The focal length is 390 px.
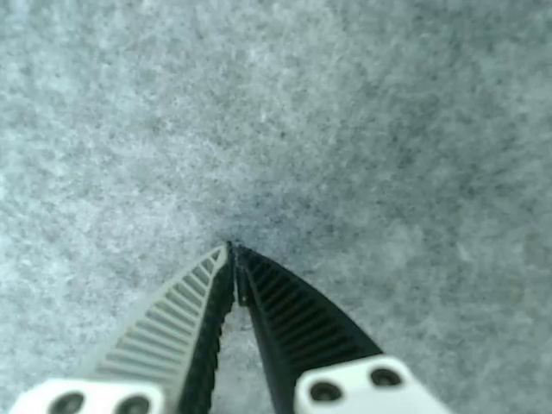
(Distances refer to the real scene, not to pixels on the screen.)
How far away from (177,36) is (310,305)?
9.5 cm

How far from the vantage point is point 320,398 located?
2.91 inches

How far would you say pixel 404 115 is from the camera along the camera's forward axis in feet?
0.458

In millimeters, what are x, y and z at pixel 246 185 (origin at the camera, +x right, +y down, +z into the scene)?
(-8, -7, 148)

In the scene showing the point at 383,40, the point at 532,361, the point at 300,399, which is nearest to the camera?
the point at 300,399

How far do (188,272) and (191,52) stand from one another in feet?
0.238

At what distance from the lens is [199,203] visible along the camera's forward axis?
151mm

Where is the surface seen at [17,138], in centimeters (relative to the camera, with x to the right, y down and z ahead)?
(-9.0, -2.3, 14.1)

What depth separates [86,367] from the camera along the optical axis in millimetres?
83

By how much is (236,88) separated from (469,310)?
13.5 centimetres

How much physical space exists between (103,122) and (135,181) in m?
0.024

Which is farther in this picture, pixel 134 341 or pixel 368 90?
pixel 368 90

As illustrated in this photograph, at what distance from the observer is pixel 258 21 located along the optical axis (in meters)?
0.127

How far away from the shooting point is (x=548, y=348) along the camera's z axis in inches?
7.05

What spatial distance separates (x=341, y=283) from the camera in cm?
16.4

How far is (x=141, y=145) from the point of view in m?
0.142

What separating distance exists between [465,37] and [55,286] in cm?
18.1

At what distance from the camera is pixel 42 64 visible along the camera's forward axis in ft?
0.433

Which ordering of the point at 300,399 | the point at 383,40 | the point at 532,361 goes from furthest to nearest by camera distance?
the point at 532,361 → the point at 383,40 → the point at 300,399

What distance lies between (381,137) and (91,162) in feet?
0.349

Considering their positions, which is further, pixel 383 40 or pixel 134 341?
pixel 383 40

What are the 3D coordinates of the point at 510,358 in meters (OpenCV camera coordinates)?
(0.112, 0.071, 0.181)
